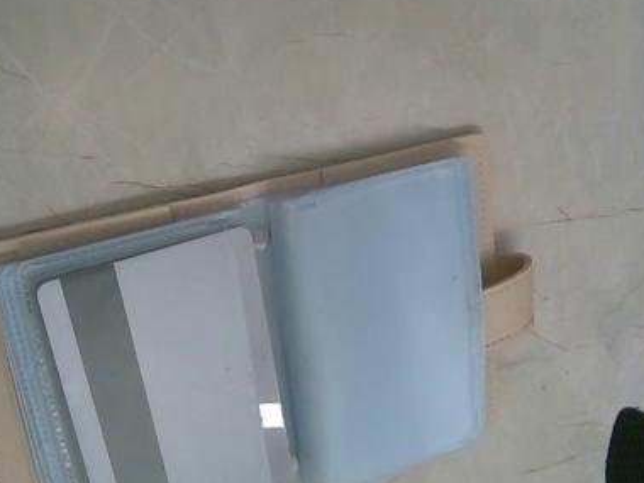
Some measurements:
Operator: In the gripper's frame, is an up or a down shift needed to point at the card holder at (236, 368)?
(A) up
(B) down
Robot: (B) down
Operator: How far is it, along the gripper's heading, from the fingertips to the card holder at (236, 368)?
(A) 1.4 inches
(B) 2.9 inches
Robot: (B) 2.9 inches
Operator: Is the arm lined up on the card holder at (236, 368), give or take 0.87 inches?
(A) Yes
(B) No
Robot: (B) No
